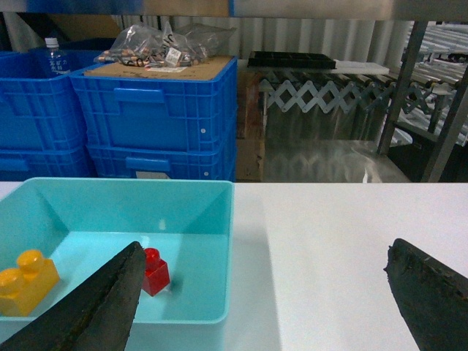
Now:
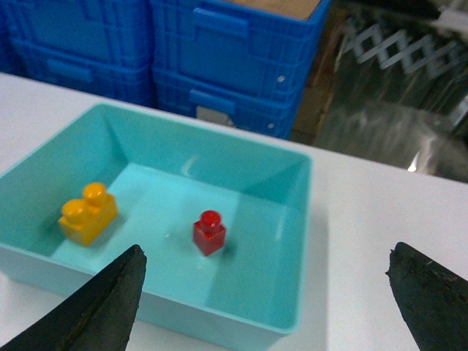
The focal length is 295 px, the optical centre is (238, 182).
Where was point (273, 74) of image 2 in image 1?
[195, 128]
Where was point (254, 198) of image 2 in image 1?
[196, 235]
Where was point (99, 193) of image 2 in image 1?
[35, 259]
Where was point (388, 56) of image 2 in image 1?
[305, 102]
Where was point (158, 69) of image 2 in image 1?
[92, 146]
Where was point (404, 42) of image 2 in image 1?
[314, 89]
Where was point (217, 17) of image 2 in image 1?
[135, 91]
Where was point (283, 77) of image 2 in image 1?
[204, 129]
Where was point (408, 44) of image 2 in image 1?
[318, 90]
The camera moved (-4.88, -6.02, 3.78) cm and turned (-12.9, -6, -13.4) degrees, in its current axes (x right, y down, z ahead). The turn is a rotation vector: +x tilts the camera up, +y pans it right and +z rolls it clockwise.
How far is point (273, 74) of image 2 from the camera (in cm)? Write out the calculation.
Match in image 1: (195, 128)
Lens distortion: small
With the camera's turn undone = (195, 128) rotated by (12.9, 6, 13.4) degrees = (247, 51)
Parallax in x = 247 - 273 = -26 px
Pixels from centre = 247 - 238 = 9 px
Depth = (focal length × move right - pixels from centre × move ahead) / parallax = (295 × (-4.88) - 9 × 3.78) / (-26) = (-1439.6 - 34.02) / (-26) = -1473.62 / (-26) = 56.7 cm
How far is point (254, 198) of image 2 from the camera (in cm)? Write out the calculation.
Match in image 1: (196, 235)
Lens distortion: small
With the camera's turn undone = (196, 235) rotated by (12.9, 6, 13.4) degrees = (224, 161)
Parallax in y = 161 - 198 = -37 px
Pixels from centre = 161 - 182 = -21 px
Depth = (focal length × move down - pixels from centre × move ahead) / parallax = (295 × (-6.02) - (-21) × 3.78) / (-37) = (-1775.9 - (-79.38)) / (-37) = -1696.52 / (-37) = 45.9 cm
